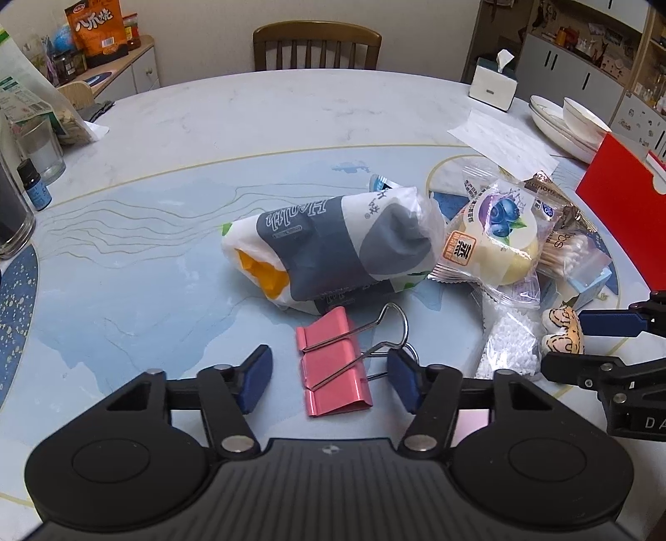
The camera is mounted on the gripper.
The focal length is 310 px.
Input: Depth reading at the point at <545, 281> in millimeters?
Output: 182
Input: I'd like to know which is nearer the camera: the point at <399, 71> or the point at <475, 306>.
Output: point at <475, 306>
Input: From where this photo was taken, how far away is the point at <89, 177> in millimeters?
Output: 265
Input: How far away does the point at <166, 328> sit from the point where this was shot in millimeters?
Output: 173
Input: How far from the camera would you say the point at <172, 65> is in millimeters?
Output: 825
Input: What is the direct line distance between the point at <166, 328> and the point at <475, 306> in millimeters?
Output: 205
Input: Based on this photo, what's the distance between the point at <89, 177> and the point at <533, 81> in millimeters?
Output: 2792
